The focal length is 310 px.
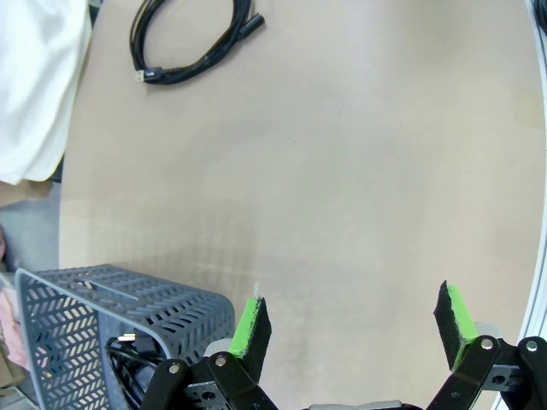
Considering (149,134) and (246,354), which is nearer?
(246,354)

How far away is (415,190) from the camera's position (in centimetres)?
25.6

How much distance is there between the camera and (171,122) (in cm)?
32.4

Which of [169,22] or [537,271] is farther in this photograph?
[169,22]

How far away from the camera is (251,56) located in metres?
0.30

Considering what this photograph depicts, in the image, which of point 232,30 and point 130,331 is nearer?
point 232,30

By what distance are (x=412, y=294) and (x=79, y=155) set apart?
44.3 centimetres

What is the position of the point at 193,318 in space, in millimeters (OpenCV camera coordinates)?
(-66, 88, 237)

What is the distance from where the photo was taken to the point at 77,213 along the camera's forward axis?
1.223ft

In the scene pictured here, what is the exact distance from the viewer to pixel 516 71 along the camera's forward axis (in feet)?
0.72

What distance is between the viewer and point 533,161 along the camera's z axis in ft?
0.72

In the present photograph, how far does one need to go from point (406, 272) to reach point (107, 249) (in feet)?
1.14

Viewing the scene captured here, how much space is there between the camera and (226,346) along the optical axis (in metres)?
0.10

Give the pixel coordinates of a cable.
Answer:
(129, 363)

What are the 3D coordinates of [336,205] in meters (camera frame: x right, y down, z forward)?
(0.056, -0.004, 0.276)

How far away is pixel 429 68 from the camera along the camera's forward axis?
0.25 meters

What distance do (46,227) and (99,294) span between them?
198.9 centimetres

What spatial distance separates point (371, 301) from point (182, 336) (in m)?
0.17
